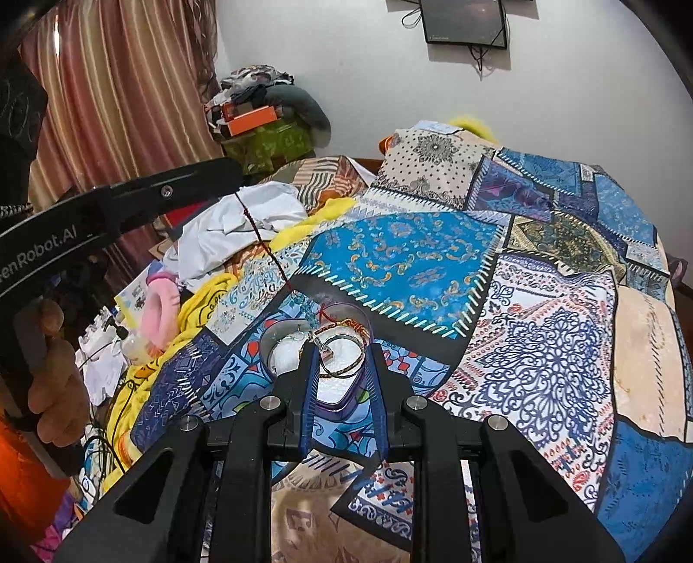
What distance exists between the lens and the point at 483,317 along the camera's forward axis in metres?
0.244

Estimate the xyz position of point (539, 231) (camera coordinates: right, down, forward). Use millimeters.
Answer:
(323, -89, 334)

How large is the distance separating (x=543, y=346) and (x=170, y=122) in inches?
78.52

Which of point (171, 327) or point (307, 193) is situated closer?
point (171, 327)

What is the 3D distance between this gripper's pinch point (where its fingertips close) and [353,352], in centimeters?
9.9

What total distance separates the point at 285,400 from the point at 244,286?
312mm

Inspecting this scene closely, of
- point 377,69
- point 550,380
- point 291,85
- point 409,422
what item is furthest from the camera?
point 291,85

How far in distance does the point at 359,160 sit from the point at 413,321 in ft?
2.849

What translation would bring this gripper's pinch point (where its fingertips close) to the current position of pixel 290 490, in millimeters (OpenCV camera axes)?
(-33, 100, 10)

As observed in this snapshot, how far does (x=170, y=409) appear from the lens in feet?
0.763

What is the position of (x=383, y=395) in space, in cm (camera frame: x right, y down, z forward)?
(1.5, 3.6, 8.4)

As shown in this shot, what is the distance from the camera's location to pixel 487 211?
40.3cm

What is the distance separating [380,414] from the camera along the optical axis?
7.8cm

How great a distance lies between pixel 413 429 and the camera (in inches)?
2.77

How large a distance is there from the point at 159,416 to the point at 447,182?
2.087 feet

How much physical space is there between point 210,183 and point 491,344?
243 millimetres

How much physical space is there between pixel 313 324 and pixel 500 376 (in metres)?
0.168

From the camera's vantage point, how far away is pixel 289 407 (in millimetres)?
78

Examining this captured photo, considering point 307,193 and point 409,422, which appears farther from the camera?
point 307,193

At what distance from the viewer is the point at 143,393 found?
43.0cm

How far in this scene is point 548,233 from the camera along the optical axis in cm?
32.5

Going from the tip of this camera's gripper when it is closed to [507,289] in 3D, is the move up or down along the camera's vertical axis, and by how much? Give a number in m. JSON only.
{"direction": "up", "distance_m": 0.033}

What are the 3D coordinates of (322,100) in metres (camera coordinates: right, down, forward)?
(-0.097, -1.198, 1.415)

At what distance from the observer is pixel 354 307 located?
245 mm

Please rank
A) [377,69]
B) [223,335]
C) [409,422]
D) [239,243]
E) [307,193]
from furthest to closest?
[377,69]
[307,193]
[239,243]
[223,335]
[409,422]

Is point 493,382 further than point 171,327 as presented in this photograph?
No

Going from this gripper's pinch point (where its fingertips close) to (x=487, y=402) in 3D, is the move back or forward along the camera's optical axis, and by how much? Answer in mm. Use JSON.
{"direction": "forward", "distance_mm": 19}
